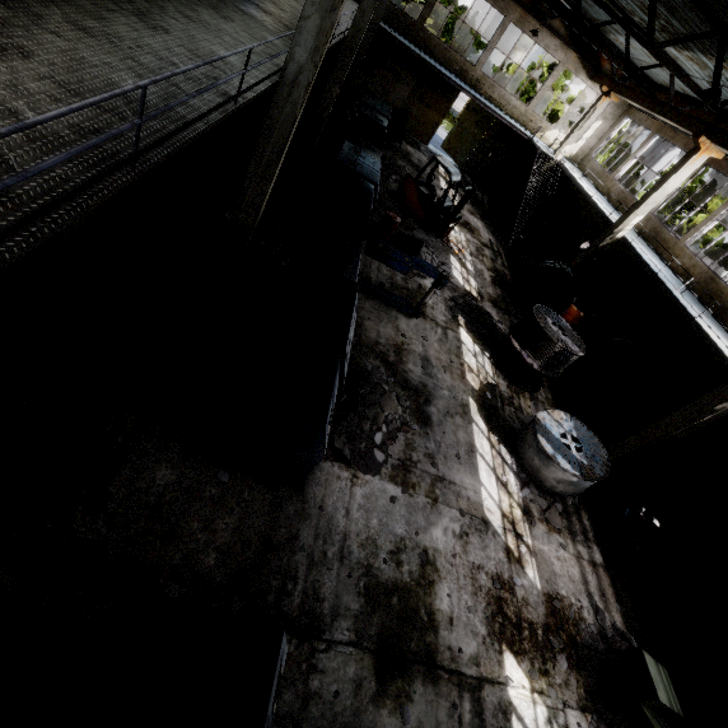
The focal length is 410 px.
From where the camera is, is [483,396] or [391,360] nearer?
[391,360]

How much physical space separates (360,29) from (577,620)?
1707cm

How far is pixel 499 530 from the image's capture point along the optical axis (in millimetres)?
8538

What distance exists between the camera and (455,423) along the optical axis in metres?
10.1

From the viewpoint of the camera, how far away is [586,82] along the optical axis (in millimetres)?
24178

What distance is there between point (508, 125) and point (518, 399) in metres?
19.4

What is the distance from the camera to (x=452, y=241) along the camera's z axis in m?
18.1

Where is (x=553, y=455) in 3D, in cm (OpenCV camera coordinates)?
(447, 216, 965)

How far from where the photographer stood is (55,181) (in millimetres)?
2776

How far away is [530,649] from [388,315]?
814 cm

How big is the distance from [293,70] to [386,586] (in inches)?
328

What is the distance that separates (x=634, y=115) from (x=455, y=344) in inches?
872

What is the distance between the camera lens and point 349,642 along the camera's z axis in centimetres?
572

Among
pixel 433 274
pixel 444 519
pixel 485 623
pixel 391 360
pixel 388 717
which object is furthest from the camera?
pixel 433 274

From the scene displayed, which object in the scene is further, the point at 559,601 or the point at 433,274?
the point at 433,274

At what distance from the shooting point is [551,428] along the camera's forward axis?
406 inches

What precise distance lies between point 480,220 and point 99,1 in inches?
801

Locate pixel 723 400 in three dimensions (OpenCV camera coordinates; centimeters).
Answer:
(910, 92, 1036)

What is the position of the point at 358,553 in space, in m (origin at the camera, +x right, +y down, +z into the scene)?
(-0.09, 3.08, 6.63)

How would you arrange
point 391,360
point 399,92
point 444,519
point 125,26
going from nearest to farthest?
point 125,26, point 444,519, point 391,360, point 399,92

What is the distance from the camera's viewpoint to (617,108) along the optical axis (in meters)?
24.9

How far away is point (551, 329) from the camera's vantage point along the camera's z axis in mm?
12400

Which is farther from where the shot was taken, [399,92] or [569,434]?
[399,92]
